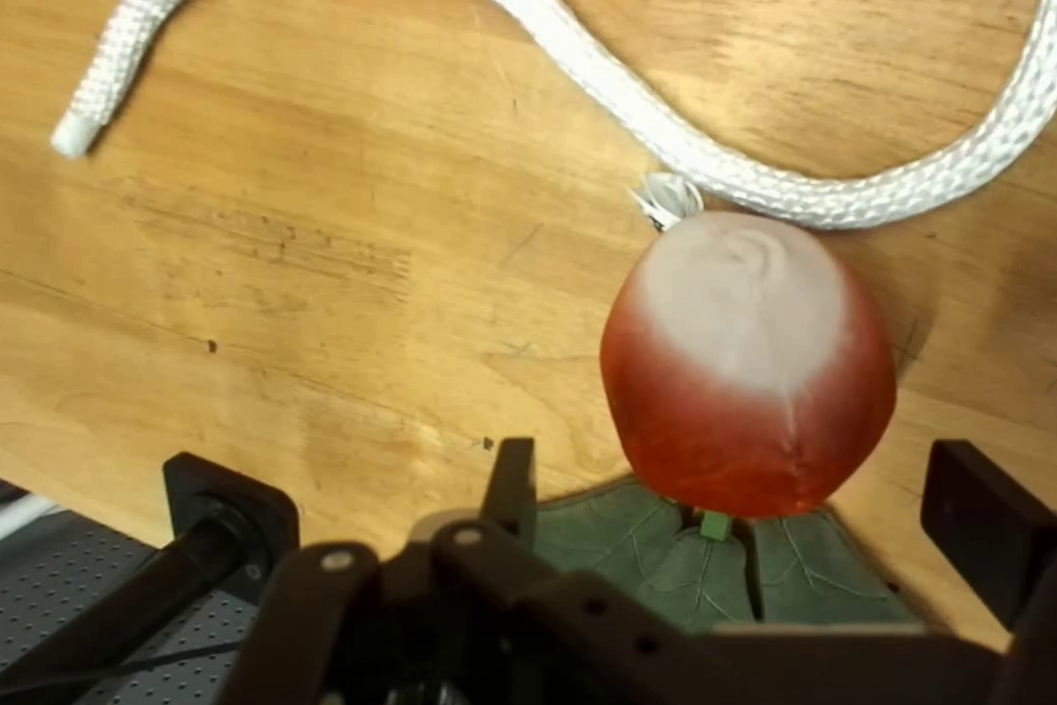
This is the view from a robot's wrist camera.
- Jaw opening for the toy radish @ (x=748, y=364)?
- The toy radish @ (x=748, y=364): about 7.5 cm.
